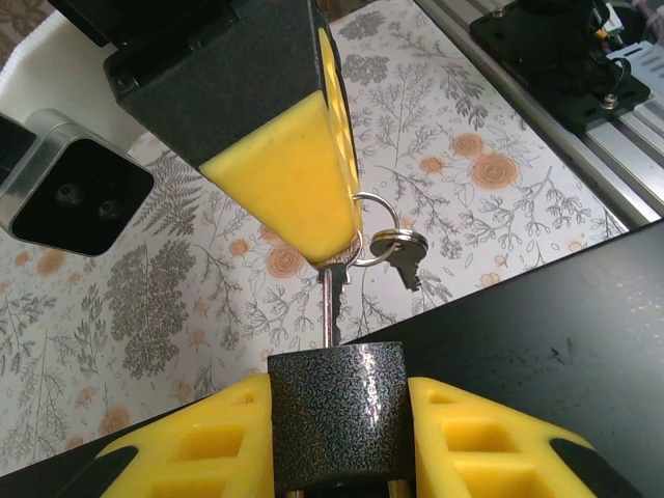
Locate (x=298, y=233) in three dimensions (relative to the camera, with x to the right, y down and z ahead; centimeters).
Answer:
(-1.0, -0.4, 10.4)

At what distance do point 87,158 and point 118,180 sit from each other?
0.015 meters

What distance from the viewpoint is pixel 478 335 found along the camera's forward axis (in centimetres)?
11.5

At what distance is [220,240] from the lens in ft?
1.350

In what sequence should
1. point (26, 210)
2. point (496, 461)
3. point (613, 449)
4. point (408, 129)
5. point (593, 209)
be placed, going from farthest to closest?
point (408, 129) > point (593, 209) > point (26, 210) > point (613, 449) > point (496, 461)

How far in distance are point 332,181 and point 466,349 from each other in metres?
0.061

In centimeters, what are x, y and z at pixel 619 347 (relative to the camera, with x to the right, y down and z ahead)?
(7.4, 2.5, 10.4)

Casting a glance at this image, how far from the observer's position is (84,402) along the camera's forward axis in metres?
0.360

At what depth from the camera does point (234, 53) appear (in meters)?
0.101

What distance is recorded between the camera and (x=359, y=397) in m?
0.084

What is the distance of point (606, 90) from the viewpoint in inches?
13.85

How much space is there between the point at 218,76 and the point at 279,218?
0.039m

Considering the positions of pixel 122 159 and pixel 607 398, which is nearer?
pixel 607 398

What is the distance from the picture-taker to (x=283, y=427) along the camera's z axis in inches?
3.28

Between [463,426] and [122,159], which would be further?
[122,159]

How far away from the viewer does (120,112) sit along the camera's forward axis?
0.490 ft

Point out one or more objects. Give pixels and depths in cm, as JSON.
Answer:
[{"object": "spare key", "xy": [399, 252], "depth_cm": 11.5}, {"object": "black box", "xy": [340, 420], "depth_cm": 8.2}, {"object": "padlock", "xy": [337, 398], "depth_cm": 8.4}]

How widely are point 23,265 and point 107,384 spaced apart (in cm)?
23.7
